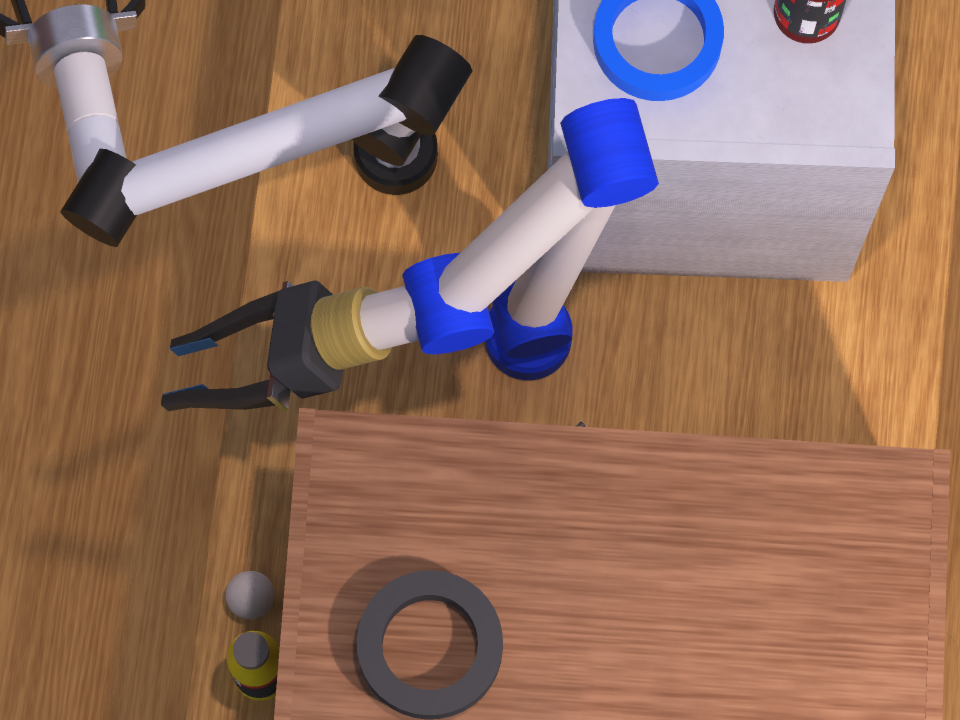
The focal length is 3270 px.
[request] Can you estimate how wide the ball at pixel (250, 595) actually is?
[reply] 0.04 m
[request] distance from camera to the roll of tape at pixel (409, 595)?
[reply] Approximately 2.59 m.
